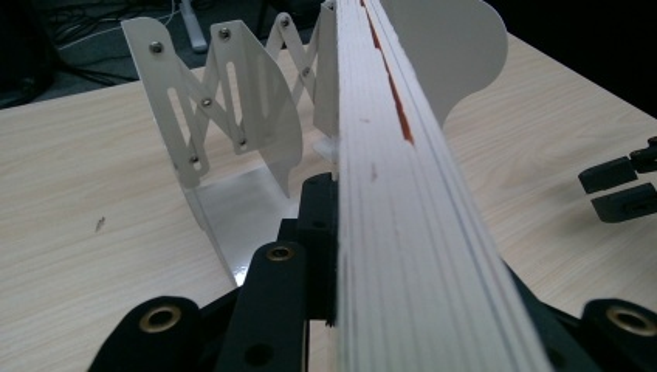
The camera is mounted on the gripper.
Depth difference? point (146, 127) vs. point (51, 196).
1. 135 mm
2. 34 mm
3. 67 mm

3

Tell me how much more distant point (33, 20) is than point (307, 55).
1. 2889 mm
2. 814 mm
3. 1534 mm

2

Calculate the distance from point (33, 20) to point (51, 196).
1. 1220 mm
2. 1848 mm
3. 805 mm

1

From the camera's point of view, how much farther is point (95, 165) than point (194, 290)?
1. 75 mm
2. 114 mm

1

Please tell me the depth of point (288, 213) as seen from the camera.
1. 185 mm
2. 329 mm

2

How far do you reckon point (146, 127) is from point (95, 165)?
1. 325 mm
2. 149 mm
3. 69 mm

3

